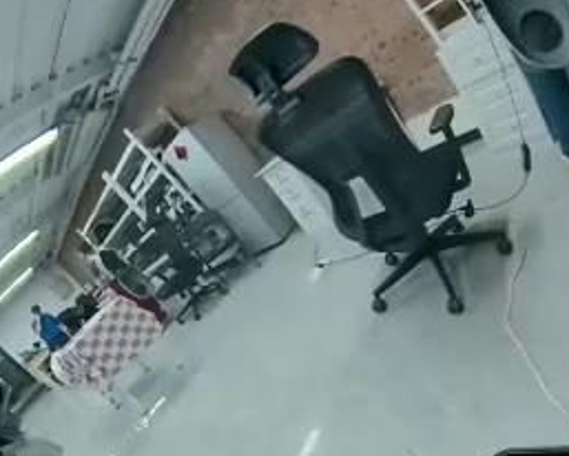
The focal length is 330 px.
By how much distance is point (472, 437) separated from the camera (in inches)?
32.67

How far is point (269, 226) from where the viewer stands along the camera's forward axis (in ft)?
11.722

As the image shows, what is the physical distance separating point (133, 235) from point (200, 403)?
3.690 metres

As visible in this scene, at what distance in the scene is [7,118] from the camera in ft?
8.559

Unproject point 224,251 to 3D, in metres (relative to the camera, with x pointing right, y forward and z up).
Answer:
(-0.634, 3.680, -0.236)

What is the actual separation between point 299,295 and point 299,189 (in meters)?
1.107

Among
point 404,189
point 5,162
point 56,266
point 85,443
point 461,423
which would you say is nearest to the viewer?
point 461,423

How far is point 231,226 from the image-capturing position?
12.326 ft

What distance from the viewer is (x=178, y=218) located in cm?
390.4

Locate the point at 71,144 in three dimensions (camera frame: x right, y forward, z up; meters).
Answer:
(-2.713, 4.099, 1.307)

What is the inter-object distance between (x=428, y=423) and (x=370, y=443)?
0.650ft

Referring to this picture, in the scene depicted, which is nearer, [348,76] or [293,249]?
[348,76]

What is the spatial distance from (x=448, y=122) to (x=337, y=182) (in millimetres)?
470

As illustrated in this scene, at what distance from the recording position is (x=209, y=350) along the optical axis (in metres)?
2.427

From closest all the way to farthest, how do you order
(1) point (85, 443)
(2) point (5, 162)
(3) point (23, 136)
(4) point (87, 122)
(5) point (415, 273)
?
(5) point (415, 273) → (1) point (85, 443) → (2) point (5, 162) → (3) point (23, 136) → (4) point (87, 122)

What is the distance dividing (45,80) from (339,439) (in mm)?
3960

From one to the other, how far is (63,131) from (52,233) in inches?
89.06

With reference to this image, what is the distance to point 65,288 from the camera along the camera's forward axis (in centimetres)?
470.4

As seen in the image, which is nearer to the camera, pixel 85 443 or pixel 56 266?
pixel 85 443

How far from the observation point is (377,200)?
1.331 metres

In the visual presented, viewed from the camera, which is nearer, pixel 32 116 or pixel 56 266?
pixel 32 116

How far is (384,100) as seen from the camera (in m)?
1.151

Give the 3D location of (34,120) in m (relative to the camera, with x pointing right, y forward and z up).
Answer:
(-2.591, 3.188, 1.409)
